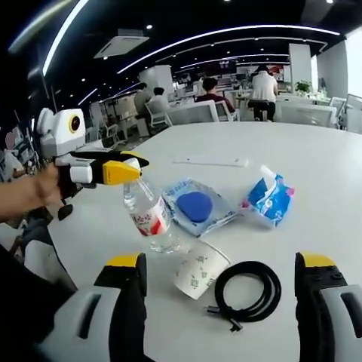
Which is closer to the camera if you compare the point at (x=238, y=77) and the point at (x=330, y=270)?
(a) the point at (x=330, y=270)
(b) the point at (x=238, y=77)
a
which of the point at (x=90, y=262) and the point at (x=322, y=67) does the camera see from farther away
(a) the point at (x=322, y=67)
(b) the point at (x=90, y=262)
a
depth of the point at (x=199, y=48)
(a) 8.4 ft
(b) 13.1 ft
(c) 3.5 ft
(d) 5.4 ft
b
Does the point at (x=288, y=259) lie farther from the camera than the point at (x=295, y=71)?
(a) Yes
(b) No
b
Please determine how far apart the point at (x=322, y=67) and the point at (x=238, y=77) are.
(a) 24.5 ft
(b) 14.5 ft
(c) 8.5 ft
c
Estimate the true distance between the point at (x=288, y=259) and the point at (x=330, y=270).
(a) 0.4 ft
(b) 0.7 ft
b
